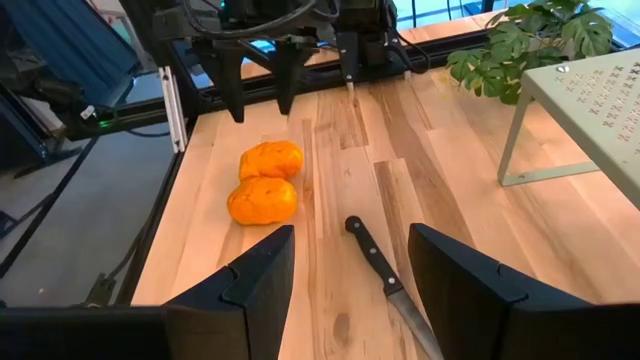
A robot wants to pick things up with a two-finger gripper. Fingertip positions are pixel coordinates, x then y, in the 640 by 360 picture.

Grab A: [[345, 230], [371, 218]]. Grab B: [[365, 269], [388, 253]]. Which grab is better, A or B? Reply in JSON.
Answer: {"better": "B", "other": "off_balance"}

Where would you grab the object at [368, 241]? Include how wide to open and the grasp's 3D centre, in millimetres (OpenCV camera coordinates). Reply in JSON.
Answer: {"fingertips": [[360, 269], [392, 253]], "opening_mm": 40, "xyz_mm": [55, 89, 356]}

